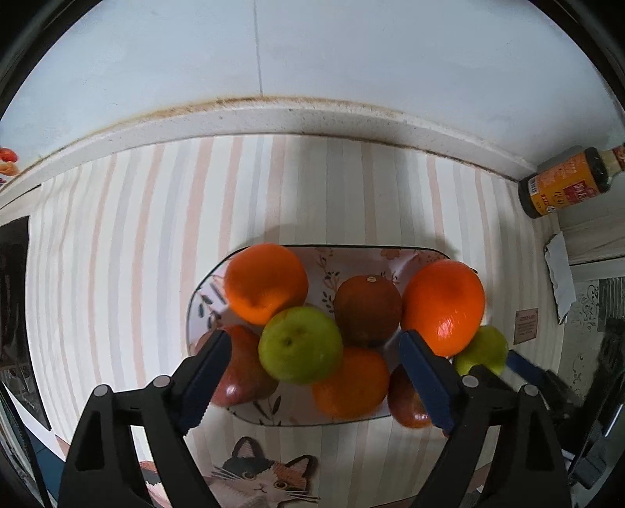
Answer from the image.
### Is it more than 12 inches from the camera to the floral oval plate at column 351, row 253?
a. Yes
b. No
b. No

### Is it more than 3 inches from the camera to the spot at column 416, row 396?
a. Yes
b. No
a. Yes

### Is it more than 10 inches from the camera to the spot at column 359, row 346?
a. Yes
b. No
b. No

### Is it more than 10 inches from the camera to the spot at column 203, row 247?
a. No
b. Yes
a. No

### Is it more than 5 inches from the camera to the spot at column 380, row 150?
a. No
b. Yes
b. Yes

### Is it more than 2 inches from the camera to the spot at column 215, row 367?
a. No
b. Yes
b. Yes

